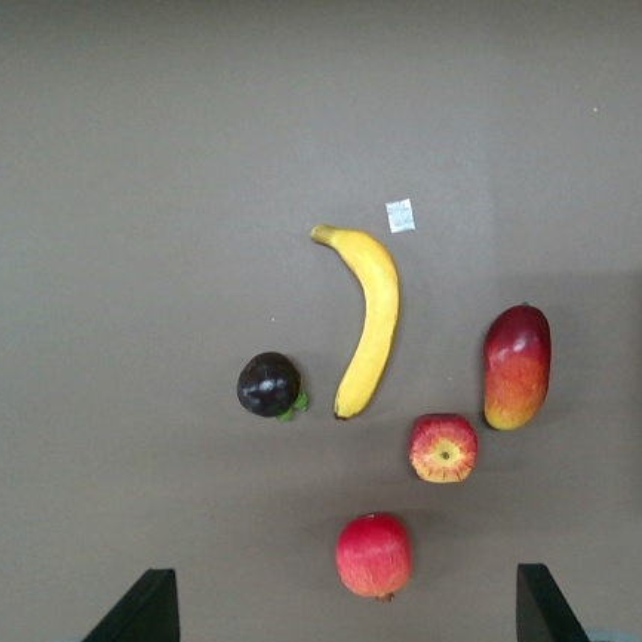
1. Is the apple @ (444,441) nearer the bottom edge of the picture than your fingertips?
nope
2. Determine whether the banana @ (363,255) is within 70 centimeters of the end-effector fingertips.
yep
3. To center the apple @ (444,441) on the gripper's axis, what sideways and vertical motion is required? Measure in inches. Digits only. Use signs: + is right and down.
2.5, 1.7
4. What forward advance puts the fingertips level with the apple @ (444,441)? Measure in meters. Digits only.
0.367
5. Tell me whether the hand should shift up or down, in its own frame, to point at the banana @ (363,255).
up
